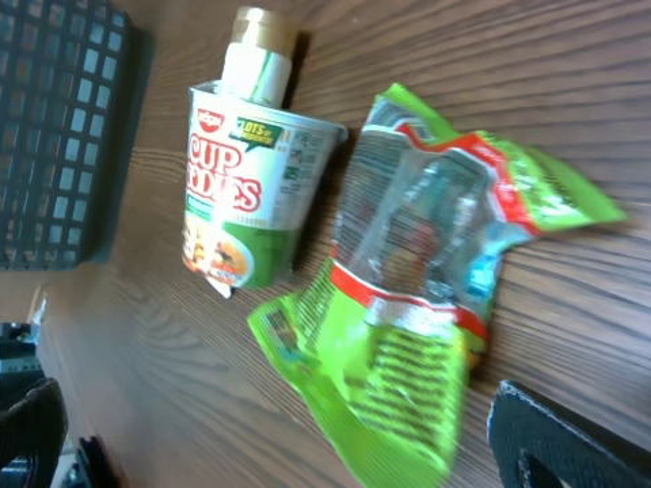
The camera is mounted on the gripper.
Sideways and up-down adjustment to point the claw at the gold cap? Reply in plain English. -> The sideways and vertical offset from the gripper's axis to the gold cap is 1.1 cm to the left and 7.9 cm up.
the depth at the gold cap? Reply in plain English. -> The camera is separated from the gold cap by 30.2 cm.
